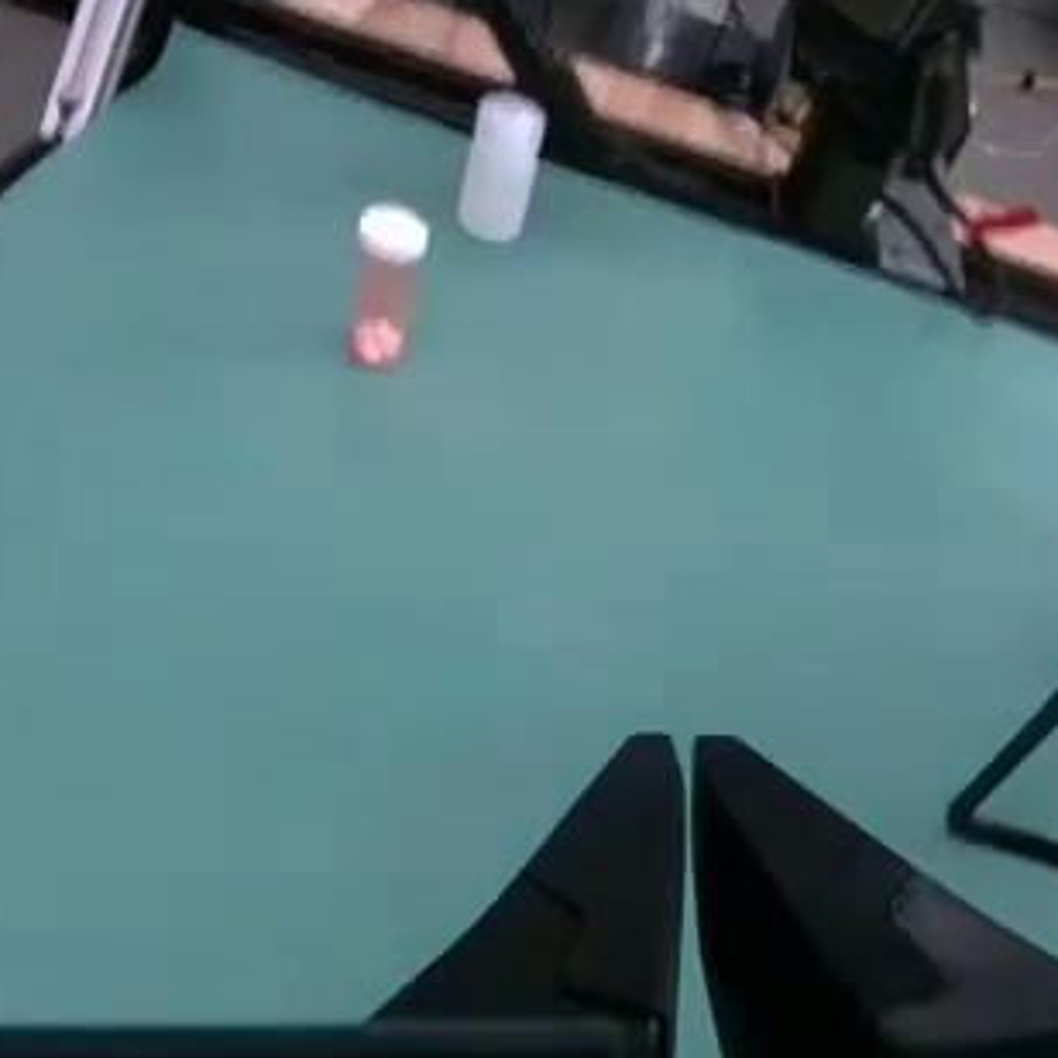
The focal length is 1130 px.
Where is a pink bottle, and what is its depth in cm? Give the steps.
Location: (383, 286)
Edges: (382, 367), (395, 203)
Size in pixels = sqrt((395 - 382)^2 + (367 - 203)^2) = 165 px
Real size: about 6.6 cm
Distance from the camera = focal length * real size / size in pixels = 1130 * 6.6 / 165 = 45.2 cm
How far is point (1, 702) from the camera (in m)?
0.320
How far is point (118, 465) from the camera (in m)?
0.392
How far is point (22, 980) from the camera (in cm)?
27.2
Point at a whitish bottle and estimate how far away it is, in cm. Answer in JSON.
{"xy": [506, 166], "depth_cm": 54.0}
